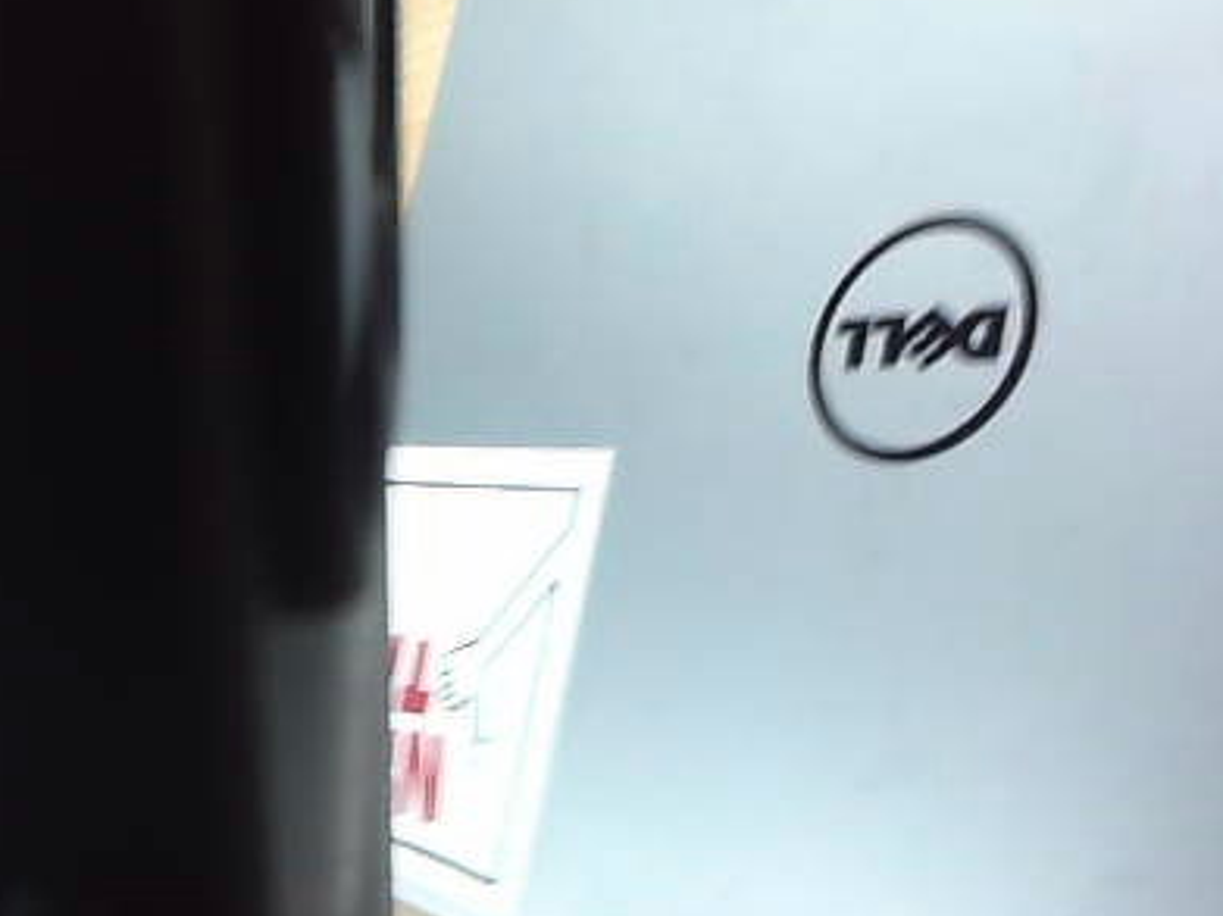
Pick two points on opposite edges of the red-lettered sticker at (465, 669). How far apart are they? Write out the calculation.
True size: about 8.5 cm
Edges: (431, 861), (506, 449)
Size in pixels = sqrt((506 - 431)^2 + (861 - 449)^2) = 419 px
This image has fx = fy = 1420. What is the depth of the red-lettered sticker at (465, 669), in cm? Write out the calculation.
Depth = focal length * true size / size in pixels = 1420 * 8.5 / 419 = 28.8 cm
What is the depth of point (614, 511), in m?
0.266
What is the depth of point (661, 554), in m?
0.252
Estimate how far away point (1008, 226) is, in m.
0.212
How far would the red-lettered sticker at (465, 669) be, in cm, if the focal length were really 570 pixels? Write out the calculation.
Depth = focal length * true size / size in pixels = 570 * 8.5 / 419 = 11.6 cm
